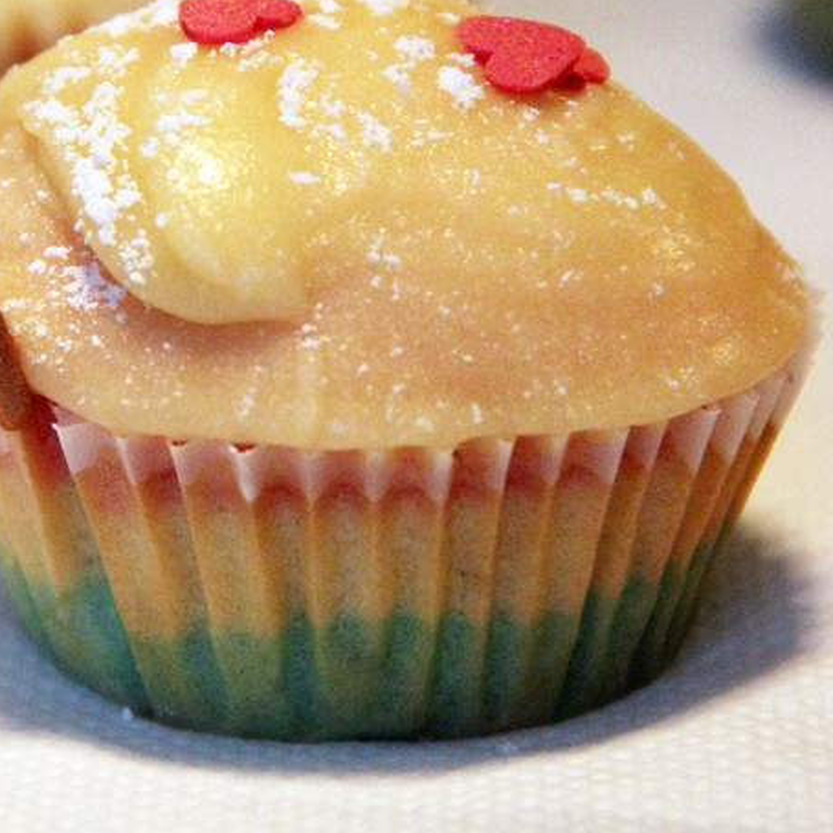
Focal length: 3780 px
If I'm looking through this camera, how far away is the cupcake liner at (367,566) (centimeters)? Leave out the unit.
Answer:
28.0
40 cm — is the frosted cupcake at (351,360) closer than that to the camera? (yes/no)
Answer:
yes
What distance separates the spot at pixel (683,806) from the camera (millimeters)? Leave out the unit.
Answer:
271
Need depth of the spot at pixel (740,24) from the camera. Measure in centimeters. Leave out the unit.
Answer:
46.6
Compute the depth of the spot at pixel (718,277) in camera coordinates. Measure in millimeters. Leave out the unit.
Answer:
281
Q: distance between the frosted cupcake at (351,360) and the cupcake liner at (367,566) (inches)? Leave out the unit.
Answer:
0.7
